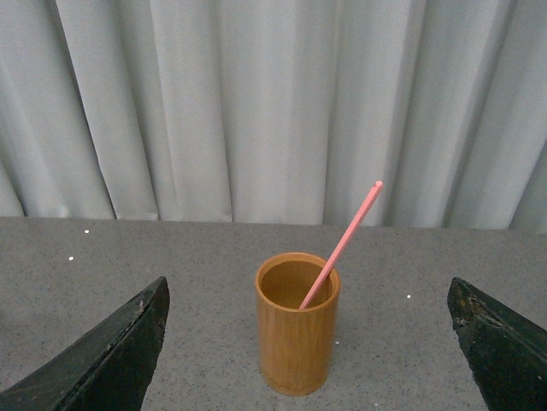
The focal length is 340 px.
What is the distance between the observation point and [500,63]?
0.528m

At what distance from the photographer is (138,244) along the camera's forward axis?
1.902 ft

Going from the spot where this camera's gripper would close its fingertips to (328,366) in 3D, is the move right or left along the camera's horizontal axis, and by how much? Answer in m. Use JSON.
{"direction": "right", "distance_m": 0.050}

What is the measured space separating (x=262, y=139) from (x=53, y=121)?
13.39 inches

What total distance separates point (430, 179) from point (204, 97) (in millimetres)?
416

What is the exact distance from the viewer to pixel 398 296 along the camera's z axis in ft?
1.566

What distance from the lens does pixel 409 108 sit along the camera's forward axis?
1.864 ft

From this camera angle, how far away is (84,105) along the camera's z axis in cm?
52.3

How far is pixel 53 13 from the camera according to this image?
19.05 inches

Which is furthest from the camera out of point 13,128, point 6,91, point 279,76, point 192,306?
point 13,128

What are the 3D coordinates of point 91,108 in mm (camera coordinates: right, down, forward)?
(-282, -156, 520)

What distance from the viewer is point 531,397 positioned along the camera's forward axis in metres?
0.072

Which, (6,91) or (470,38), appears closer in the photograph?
(470,38)

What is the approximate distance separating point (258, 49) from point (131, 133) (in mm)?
245

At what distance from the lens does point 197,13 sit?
462 millimetres

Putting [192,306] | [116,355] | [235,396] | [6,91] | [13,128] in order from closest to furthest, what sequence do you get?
[116,355]
[235,396]
[192,306]
[6,91]
[13,128]

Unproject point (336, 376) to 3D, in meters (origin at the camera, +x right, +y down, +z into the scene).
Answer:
(0.069, 0.185, 0.375)

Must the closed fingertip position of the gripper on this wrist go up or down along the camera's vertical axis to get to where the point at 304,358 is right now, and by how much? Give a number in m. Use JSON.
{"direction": "down", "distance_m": 0.119}

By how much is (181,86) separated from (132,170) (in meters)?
0.177

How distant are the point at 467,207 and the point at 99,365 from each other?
723mm

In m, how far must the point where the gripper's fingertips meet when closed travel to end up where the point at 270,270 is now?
0.240

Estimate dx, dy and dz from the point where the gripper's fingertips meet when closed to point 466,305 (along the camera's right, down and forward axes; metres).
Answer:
(0.044, 0.003, -0.009)

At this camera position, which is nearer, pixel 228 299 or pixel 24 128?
pixel 228 299

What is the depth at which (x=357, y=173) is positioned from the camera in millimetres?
606

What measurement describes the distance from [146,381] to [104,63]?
1.723ft

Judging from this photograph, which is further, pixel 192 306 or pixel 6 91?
pixel 6 91

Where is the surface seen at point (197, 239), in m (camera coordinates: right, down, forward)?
(-0.134, 0.051, 0.594)
